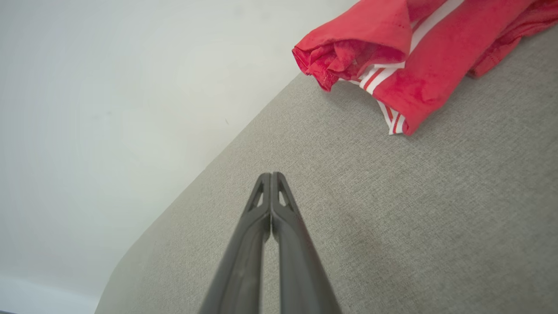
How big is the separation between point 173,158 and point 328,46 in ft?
1.978

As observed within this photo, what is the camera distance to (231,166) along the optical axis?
374 millimetres

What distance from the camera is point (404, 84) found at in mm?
153

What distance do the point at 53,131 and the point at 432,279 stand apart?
846 millimetres

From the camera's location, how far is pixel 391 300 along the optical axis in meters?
0.130

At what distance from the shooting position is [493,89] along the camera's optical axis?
5.81 inches

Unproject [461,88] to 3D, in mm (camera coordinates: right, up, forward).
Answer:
(144, 67, 163)

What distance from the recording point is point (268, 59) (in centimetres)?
55.5

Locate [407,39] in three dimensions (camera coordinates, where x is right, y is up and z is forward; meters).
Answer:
(0.080, 0.084, 0.130)

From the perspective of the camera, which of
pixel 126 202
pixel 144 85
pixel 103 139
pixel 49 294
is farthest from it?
pixel 49 294

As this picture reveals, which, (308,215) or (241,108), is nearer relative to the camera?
(308,215)

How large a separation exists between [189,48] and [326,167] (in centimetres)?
49.8

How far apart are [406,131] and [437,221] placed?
0.067 m

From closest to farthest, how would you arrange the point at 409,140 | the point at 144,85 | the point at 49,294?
the point at 409,140 < the point at 144,85 < the point at 49,294

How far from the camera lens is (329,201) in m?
0.192

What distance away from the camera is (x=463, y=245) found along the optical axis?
0.121m

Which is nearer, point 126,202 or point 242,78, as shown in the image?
point 242,78

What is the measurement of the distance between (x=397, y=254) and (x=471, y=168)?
7.3 cm

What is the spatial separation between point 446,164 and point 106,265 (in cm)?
116.8

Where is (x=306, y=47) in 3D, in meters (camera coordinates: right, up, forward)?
(0.029, 0.135, 0.228)

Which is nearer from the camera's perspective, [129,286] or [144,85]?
[129,286]

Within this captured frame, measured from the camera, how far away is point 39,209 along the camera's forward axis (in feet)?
2.213

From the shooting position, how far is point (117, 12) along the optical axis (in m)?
0.449
